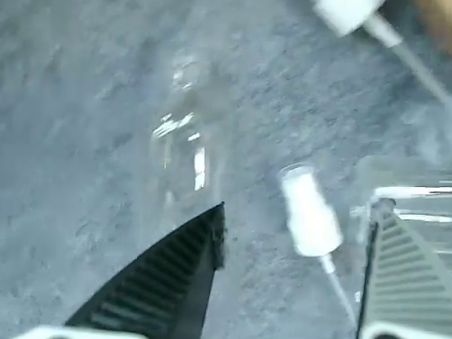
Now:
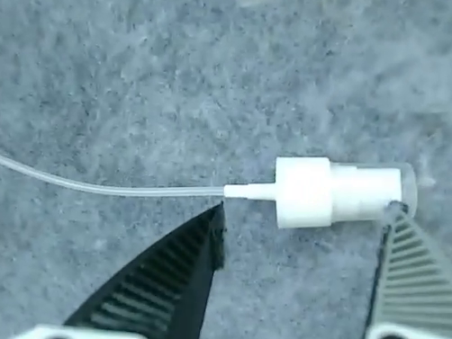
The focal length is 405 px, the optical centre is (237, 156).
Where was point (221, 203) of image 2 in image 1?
on the gripper
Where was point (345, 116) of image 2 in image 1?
hidden
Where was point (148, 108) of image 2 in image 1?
[76, 273]
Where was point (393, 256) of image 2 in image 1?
on the gripper
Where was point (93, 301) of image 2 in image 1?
on the gripper
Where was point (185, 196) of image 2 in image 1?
hidden
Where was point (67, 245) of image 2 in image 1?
out of view
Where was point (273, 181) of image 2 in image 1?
hidden
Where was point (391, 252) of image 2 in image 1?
on the gripper
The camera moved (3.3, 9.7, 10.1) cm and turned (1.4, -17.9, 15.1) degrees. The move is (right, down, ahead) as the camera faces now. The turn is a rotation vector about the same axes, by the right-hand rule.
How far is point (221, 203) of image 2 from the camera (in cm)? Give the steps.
Same point in image 1: it moves with the camera, so can't triangulate
Estimated depth ≈ 13.5 cm
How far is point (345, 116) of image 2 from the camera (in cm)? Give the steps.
Same point in image 1: hidden, so can't triangulate
Estimated depth ≈ 12.0 cm
